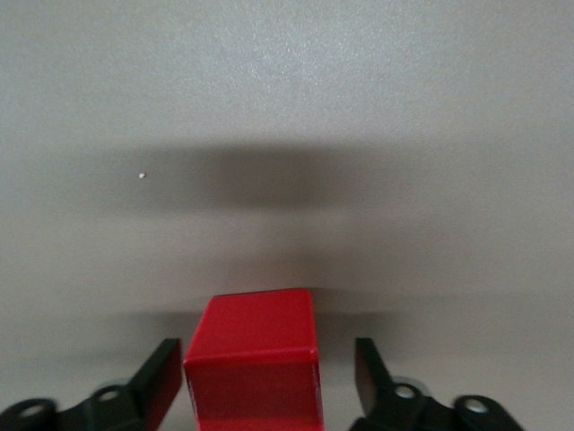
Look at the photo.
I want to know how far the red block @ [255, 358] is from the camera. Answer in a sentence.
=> It's roughly 12.7 cm from the lens.
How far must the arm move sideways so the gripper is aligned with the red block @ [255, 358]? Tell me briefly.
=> Roughly 0.2 cm left for the red block @ [255, 358].
